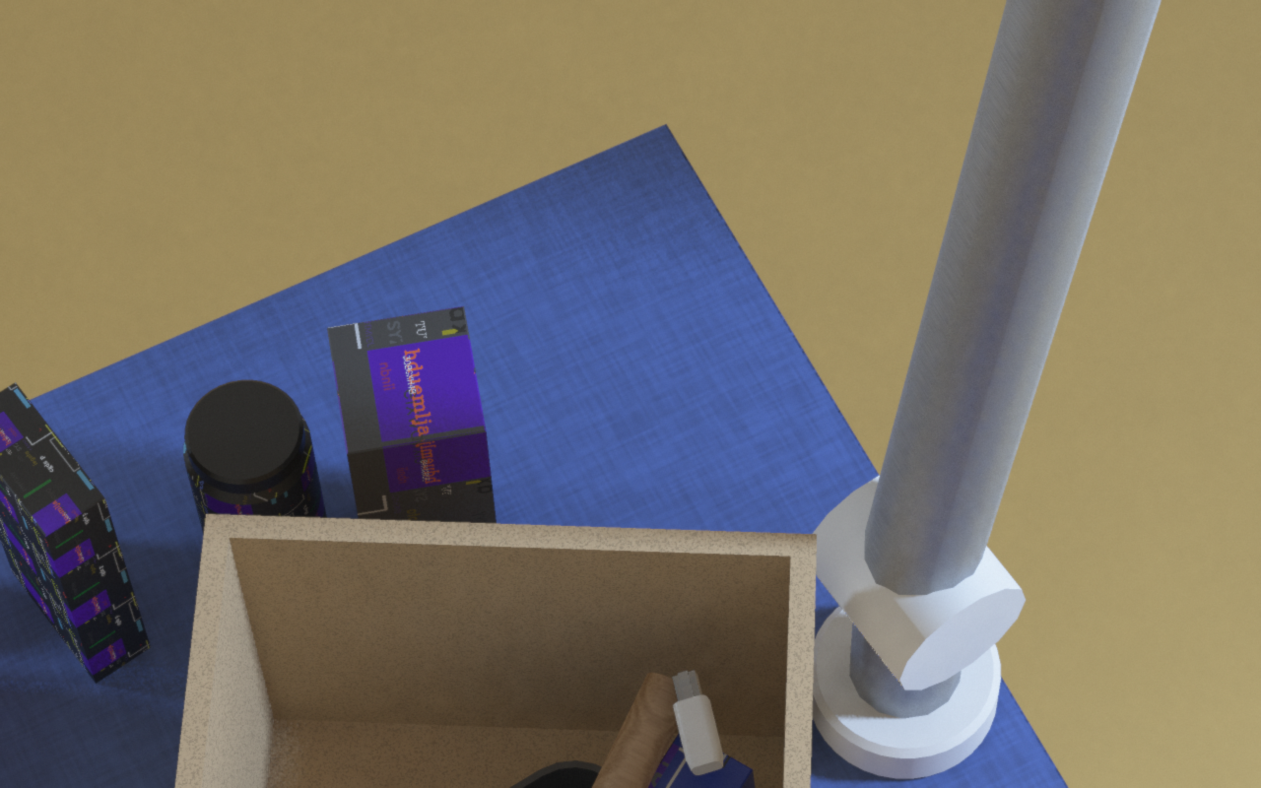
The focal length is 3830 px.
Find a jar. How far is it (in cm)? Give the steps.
Position in the image: (251, 454)
Opposite edges: (186, 467), (311, 443)
Apparent size = √((311 − 186)² + (467 − 443)²) = 127 px
Real size ≈ 6.7 cm
Depth = focal length × real size ÷ apparent size = 3830 × 6.7 ÷ 127 = 202.1 cm
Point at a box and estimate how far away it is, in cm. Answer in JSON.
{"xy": [64, 542], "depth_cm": 194.0}
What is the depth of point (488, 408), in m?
2.157
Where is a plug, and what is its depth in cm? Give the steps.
Position in the image: (696, 725)
Opposite edges: (684, 672), (707, 772)
Apparent size = √((707 − 684)² + (772 − 672)²) = 103 px
Real size ≈ 5.3 cm
Depth = focal length × real size ÷ apparent size = 3830 × 5.3 ÷ 103 = 197.1 cm
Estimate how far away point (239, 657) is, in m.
1.925
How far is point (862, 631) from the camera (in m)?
1.927
